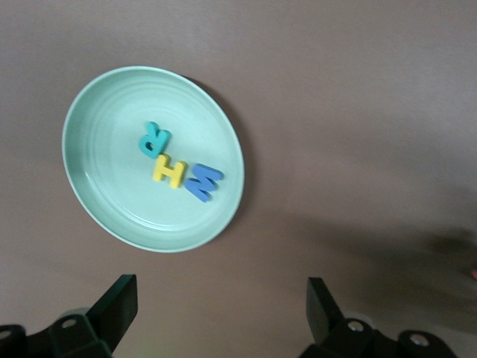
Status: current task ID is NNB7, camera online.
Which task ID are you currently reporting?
My current task ID is NNB7.

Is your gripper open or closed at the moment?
It's open, with its two fingers spread well apart.

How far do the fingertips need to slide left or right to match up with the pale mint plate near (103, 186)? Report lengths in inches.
left by 5.9

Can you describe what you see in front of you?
I'm looking down at a plain brownish-grey surface with a round, pale mint plate on it, holding three colourful letter-shaped pieces in teal, yellow and blue. The black fingers of my gripper show along the bottom edge, and there's a blurry shadow on the right.

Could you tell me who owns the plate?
I can't tell that from a photo.

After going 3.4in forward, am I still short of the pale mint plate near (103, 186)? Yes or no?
yes

